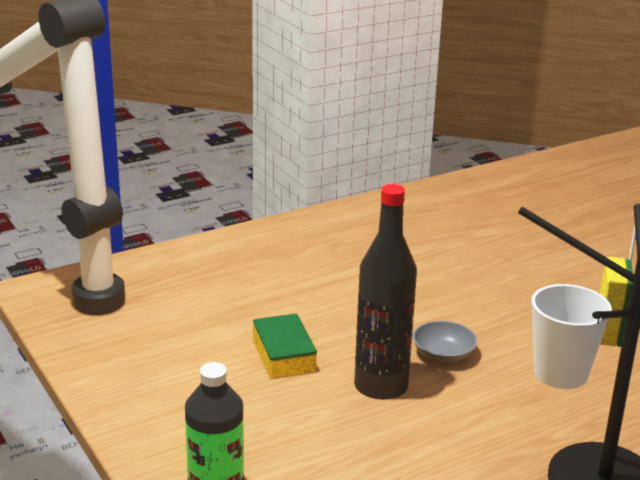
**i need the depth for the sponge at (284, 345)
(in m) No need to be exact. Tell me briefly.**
I'd estimate 1.6 m.

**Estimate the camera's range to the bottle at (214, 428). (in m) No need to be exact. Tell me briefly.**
Looks like 1.3 m.

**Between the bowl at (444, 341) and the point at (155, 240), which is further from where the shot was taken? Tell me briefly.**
The point at (155, 240) is further.

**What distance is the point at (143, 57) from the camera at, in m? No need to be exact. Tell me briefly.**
4.2 m.

